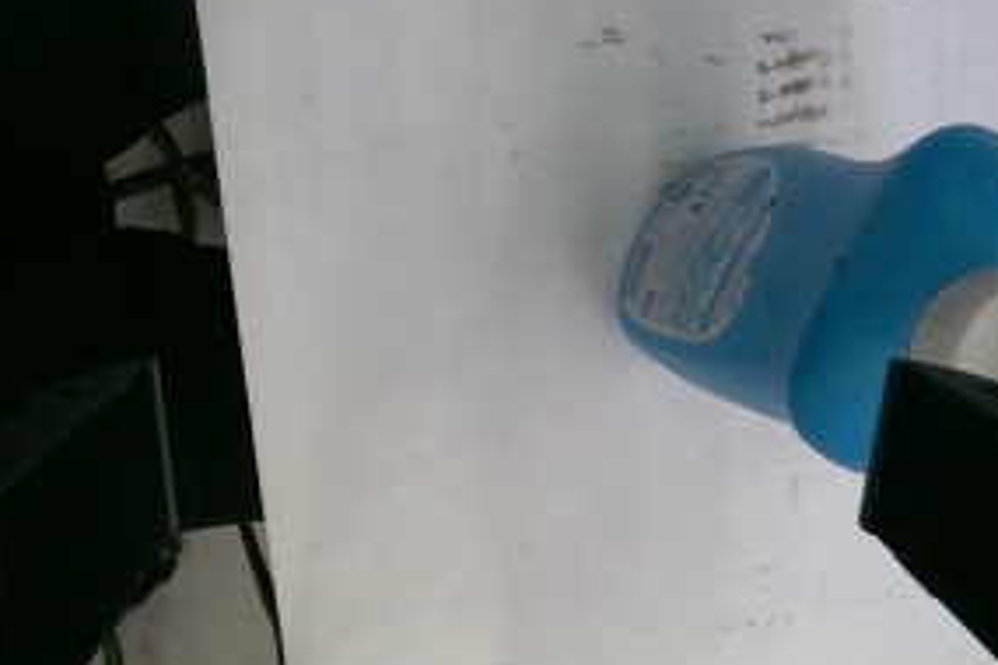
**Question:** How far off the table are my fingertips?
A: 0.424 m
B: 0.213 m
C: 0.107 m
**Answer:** B

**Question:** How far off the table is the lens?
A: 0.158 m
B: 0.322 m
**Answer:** B

